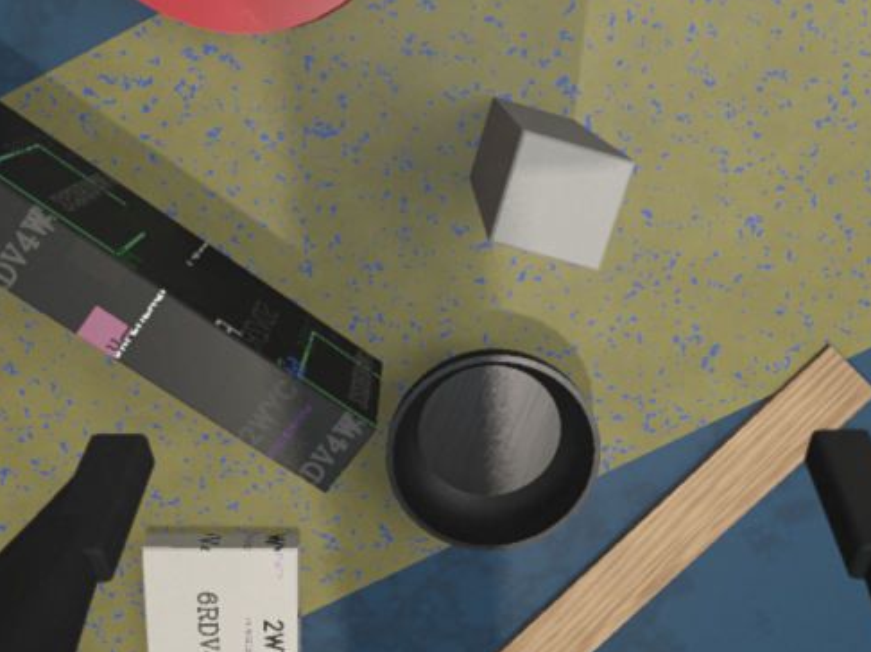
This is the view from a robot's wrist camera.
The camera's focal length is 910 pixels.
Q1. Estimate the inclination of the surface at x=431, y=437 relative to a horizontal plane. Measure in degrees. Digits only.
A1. 0

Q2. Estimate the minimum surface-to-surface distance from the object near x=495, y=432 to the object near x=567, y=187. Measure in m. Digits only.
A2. 0.05

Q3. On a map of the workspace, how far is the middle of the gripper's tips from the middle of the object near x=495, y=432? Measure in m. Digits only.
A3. 0.10

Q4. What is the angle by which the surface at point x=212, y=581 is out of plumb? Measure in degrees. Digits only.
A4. 90

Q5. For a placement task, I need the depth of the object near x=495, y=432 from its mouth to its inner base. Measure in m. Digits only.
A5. 0.02

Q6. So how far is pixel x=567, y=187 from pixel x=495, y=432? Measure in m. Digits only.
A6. 0.15

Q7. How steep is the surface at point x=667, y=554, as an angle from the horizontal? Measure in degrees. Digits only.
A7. 0

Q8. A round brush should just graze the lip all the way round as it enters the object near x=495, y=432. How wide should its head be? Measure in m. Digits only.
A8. 0.08

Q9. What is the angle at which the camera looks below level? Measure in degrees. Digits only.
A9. 70

